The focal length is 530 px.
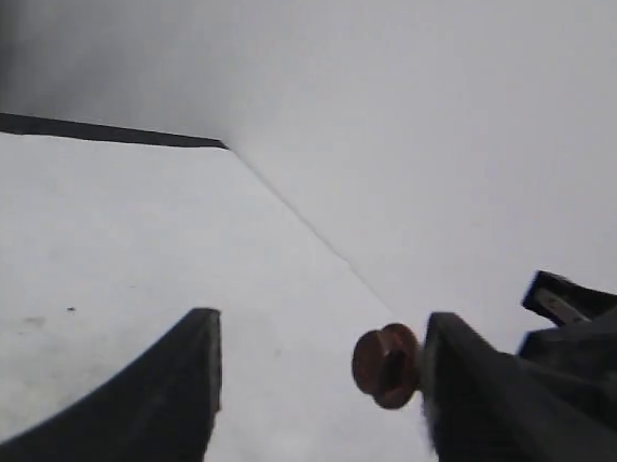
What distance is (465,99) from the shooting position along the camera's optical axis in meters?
0.694

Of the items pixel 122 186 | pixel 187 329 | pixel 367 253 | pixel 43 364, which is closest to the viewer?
pixel 187 329

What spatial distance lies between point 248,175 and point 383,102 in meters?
0.266

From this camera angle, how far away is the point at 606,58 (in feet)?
1.996

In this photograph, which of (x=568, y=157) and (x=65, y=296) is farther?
(x=568, y=157)

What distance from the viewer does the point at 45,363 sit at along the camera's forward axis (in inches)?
15.78

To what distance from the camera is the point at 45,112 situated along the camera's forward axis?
1.012 metres

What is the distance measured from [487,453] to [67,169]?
0.646 m

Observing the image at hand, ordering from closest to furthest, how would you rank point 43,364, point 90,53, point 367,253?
1. point 43,364
2. point 367,253
3. point 90,53

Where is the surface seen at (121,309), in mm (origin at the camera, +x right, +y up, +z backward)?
(-170, -71, -494)

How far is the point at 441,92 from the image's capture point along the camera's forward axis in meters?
0.706

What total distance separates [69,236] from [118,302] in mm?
94

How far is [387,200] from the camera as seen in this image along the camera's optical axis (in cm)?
77.0

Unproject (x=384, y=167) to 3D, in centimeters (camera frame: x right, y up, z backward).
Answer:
(11.0, 9.2, -76.4)

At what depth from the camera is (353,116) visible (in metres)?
0.770

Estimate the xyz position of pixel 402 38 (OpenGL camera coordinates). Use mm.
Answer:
(128, 263, -713)

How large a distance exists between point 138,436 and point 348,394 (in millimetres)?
553

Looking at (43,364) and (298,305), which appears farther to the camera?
(298,305)

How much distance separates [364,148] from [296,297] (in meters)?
0.240

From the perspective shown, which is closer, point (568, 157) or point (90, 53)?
point (568, 157)

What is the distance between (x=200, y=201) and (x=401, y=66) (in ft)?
1.134

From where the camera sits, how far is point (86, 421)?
0.075 m

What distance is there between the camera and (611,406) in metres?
0.149
